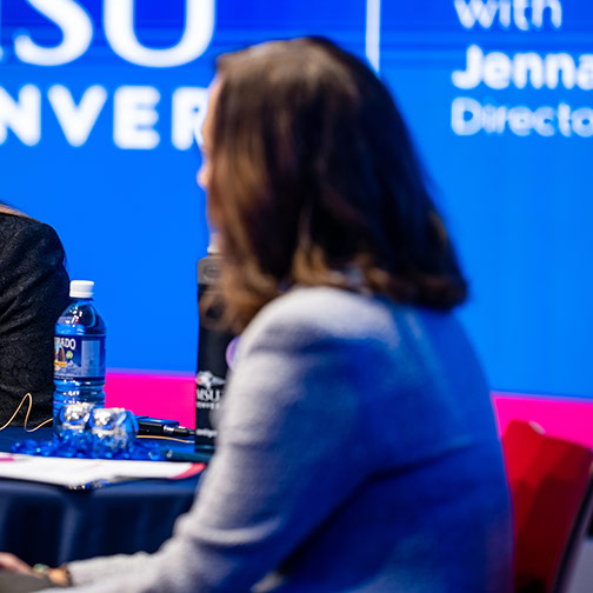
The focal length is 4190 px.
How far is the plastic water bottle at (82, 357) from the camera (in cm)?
508.3
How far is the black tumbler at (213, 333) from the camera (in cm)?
486.1
